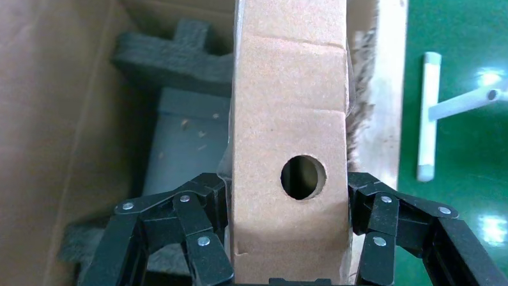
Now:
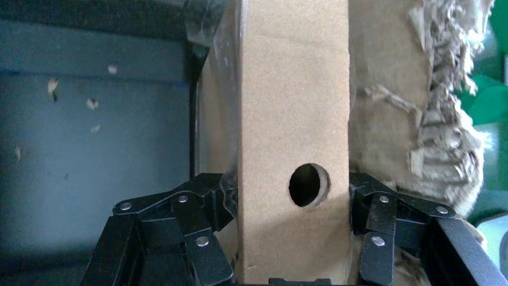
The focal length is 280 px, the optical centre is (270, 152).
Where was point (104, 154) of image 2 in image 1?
[201, 165]
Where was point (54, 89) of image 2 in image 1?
[185, 123]
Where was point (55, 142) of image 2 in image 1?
[177, 154]
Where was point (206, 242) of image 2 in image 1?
on the gripper
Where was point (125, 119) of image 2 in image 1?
[217, 146]
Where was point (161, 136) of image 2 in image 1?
hidden
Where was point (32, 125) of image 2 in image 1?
[168, 143]
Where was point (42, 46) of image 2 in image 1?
[183, 100]
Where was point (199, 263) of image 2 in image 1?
on the gripper
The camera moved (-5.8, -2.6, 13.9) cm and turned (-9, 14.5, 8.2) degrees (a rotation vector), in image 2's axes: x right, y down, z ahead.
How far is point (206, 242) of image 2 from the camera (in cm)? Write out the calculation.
Match in image 1: it moves with the camera, so can't triangulate
Depth by eye ≈ 8.7 cm
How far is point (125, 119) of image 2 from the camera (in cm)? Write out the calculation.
Match in image 1: (217, 146)
Lens distortion: small
Corrected for the turn = (217, 146) rotated by (9, -14.5, -8.2) degrees = (133, 113)
Disparity in x = 133 - 125 = 8 px, too small to triangulate
Depth by eye ≈ 30.4 cm
